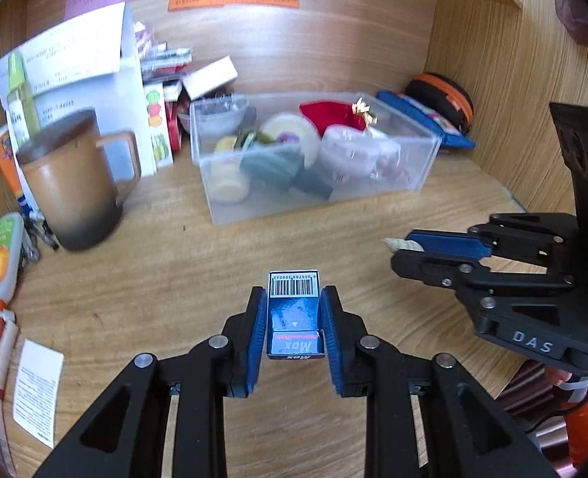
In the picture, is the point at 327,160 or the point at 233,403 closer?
the point at 233,403

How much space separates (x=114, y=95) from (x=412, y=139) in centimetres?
33.2

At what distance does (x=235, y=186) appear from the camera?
196 mm

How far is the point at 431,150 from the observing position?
245mm

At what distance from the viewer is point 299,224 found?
0.770ft

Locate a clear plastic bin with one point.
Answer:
(419, 167)

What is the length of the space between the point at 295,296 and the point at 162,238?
14.9 cm

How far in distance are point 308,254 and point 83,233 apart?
21.1 centimetres

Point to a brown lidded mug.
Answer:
(70, 179)

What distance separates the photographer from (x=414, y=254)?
135mm

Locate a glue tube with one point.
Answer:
[2,256]

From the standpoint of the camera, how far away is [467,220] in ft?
0.862

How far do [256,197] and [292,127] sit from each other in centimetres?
9.1

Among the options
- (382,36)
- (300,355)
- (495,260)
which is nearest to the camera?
(300,355)

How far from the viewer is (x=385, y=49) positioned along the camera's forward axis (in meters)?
0.379

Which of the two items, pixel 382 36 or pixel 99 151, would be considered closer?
pixel 99 151

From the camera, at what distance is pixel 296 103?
309 millimetres

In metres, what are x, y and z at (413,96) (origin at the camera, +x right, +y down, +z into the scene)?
(0.247, -0.292, 0.416)

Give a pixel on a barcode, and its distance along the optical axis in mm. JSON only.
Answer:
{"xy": [293, 285], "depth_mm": 128}

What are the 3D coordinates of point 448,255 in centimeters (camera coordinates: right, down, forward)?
(8.7, 1.0, 12.3)

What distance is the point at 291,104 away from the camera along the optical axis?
12.14 inches
